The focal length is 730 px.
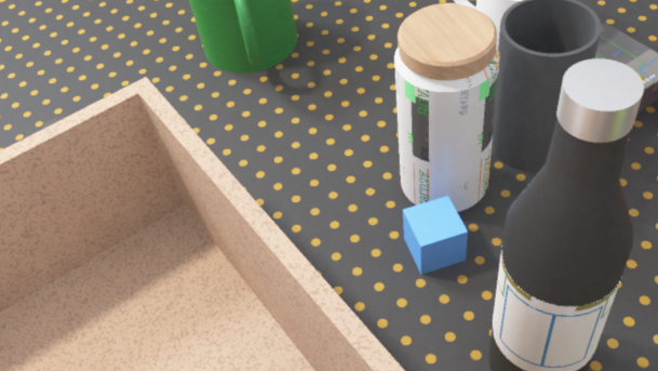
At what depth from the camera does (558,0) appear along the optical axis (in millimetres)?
509

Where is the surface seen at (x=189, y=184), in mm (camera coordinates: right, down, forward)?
(-95, -1, 498)

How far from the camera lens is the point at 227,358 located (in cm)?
47.8

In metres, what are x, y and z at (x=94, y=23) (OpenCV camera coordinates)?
(-0.237, -0.164, 0.744)

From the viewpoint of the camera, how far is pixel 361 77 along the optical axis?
0.647 metres

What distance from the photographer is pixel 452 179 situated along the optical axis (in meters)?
0.503

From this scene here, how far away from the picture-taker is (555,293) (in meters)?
0.345

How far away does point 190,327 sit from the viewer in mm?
497

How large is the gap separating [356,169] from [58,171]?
0.221m

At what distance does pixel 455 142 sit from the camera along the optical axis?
476 mm

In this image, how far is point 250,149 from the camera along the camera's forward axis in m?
0.604

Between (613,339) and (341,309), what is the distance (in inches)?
8.09

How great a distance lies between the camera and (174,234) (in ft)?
1.808

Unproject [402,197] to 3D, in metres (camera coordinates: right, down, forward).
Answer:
(0.056, 0.009, 0.554)

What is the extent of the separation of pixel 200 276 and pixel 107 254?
77 mm
